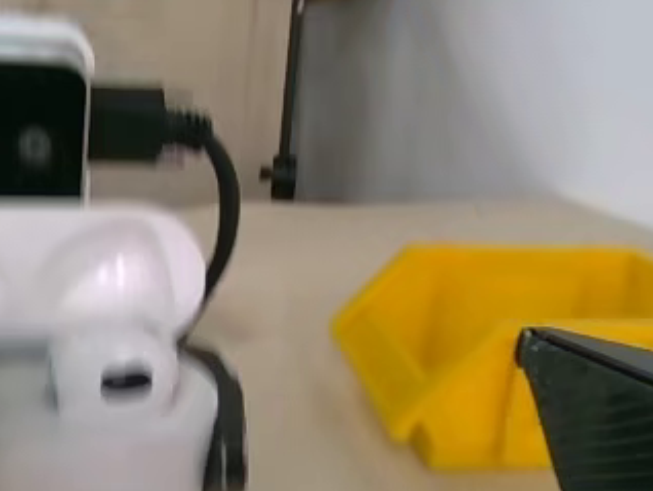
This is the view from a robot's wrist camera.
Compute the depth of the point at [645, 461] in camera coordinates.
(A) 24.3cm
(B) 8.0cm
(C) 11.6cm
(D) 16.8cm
(B)

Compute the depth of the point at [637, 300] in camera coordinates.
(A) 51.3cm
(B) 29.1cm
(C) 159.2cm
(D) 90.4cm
(A)

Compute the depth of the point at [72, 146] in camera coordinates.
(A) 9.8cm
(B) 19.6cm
(B)

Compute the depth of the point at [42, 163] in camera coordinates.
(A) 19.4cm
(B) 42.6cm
(A)

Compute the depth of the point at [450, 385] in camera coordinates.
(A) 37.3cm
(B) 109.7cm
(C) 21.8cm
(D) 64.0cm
(A)

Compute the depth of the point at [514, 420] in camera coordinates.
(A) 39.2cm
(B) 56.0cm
(A)

